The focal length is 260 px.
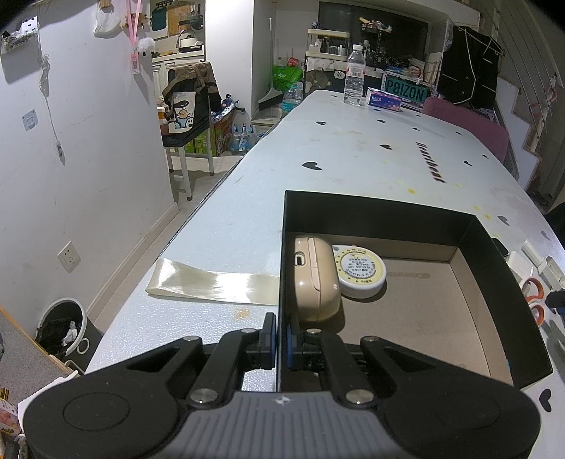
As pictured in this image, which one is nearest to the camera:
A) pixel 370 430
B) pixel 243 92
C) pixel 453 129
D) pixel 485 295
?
pixel 370 430

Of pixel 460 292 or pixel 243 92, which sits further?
pixel 243 92

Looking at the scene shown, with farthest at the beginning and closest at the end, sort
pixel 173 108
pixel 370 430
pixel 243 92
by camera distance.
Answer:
pixel 243 92, pixel 173 108, pixel 370 430

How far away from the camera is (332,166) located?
15.89 inches

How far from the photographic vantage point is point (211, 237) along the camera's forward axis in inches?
10.62

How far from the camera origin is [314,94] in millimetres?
840

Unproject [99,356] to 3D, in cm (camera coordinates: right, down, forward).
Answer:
(-14.7, 7.9, 16.4)

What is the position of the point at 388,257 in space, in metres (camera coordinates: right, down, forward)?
(0.109, -0.002, 0.257)

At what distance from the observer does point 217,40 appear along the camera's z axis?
1.514 meters

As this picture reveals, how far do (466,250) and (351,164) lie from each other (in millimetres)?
252

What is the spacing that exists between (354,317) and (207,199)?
8.84 inches

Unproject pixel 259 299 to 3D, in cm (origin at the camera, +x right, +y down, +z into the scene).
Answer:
(-1.9, 3.3, 21.7)

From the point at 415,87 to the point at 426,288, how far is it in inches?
76.64

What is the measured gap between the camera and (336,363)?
0.249 ft

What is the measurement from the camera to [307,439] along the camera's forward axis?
45 mm

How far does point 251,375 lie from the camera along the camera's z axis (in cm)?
16.8

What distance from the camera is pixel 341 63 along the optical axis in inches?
60.81

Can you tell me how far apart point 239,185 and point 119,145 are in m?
0.912

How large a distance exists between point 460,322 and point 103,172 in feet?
3.839

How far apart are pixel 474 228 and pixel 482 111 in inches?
77.39

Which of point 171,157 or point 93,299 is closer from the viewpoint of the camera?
point 93,299

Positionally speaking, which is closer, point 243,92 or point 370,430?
point 370,430

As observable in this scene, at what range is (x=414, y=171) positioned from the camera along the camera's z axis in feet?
1.401
